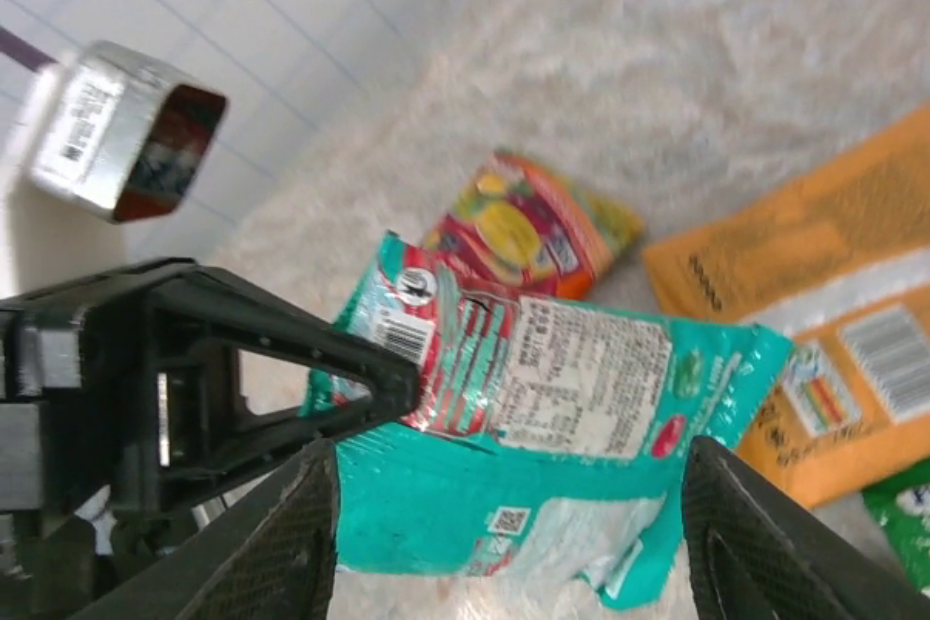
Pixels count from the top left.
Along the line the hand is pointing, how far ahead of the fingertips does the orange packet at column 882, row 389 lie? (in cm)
13.3 centimeters

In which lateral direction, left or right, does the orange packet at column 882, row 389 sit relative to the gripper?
right

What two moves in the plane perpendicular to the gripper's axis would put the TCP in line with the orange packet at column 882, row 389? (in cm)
15.8 centimeters right; 9.0 centimeters down

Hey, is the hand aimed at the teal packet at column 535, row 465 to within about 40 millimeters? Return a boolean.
false

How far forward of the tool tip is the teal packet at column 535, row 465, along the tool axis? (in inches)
3.0 inches

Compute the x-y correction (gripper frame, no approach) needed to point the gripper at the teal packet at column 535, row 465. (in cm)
0.9 centimeters right; 7.7 centimeters down

